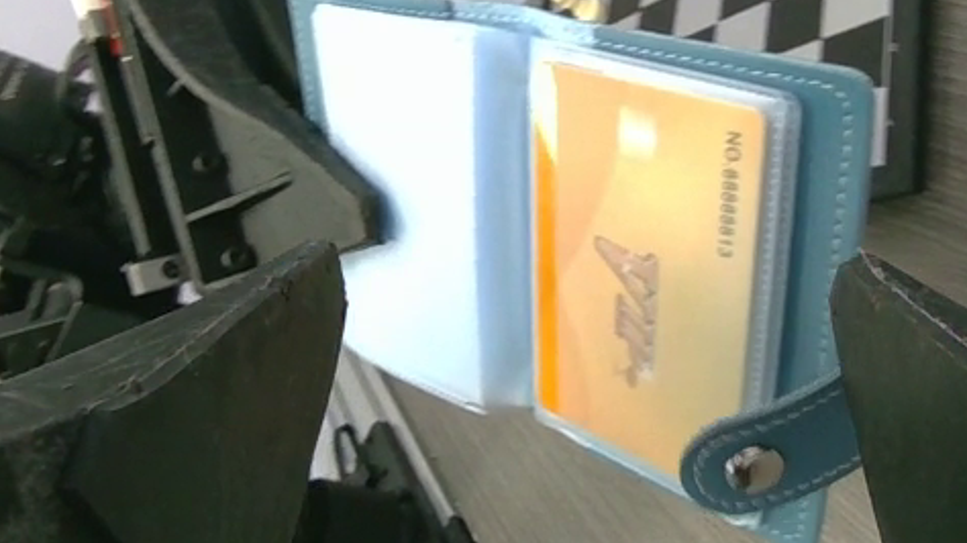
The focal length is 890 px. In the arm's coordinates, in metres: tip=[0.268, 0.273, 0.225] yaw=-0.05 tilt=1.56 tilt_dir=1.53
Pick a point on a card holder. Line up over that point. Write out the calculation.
Card holder: at (417, 72)
Going straight down, the gripper lands at: (719, 327)
Offset right in the image: about -0.036 m
Offset up in the image: about 0.060 m
Image right, in the arm's axes = (cos(yaw), sin(yaw)) = (cos(-0.05), sin(-0.05)) = (0.999, -0.050)
Image up, in the arm's axes = (-sin(yaw), cos(yaw)) = (0.050, 0.999)
Move = offset right * image right + offset up * image up = -0.036 * (0.999, -0.050) + 0.060 * (0.050, 0.999) = (-0.033, 0.062) m
Goal = tip + move = (0.268, 0.273) + (-0.033, 0.062) = (0.235, 0.335) m
Distance to move = sqrt((-0.033)^2 + 0.062^2) = 0.070 m
Lined up before the move (within 0.02 m)? 0.070 >= 0.02, so no
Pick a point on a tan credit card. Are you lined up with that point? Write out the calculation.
Tan credit card: at (651, 152)
Going straight down, the gripper lands at: (719, 327)
Offset right in the image: about 0.007 m, after correcting for the viewing angle (in raw pixels, the point is left of the landing spot)
Offset up in the image: about 0.026 m
Image right, in the arm's axes = (cos(yaw), sin(yaw)) = (cos(-0.05), sin(-0.05)) = (0.999, -0.050)
Image up, in the arm's axes = (-sin(yaw), cos(yaw)) = (0.050, 0.999)
Move = offset right * image right + offset up * image up = 0.007 * (0.999, -0.050) + 0.026 * (0.050, 0.999) = (0.008, 0.026) m
Goal = tip + move = (0.268, 0.273) + (0.008, 0.026) = (0.276, 0.299) m
Distance to move = sqrt(0.008^2 + 0.026^2) = 0.027 m
Lined up (within 0.02 m)? 0.027 >= 0.02, so no
